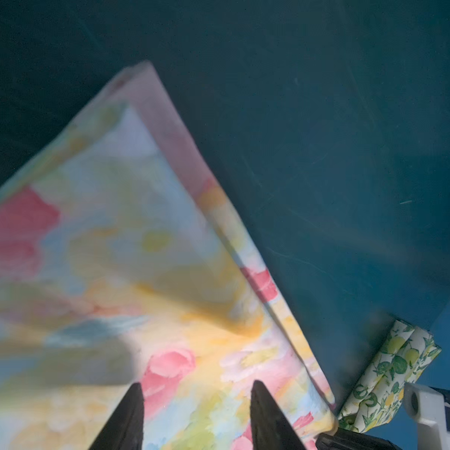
Could you estimate how far the flowered cloth located at column 408, row 352 is from the camera (metres)? No need to be exact.
0.34
Exercise: find the lateral displacement from the fingertips to the flowered cloth located at column 408, row 352. (Unit: metres) No need to be exact. Count right as positive.
0.29
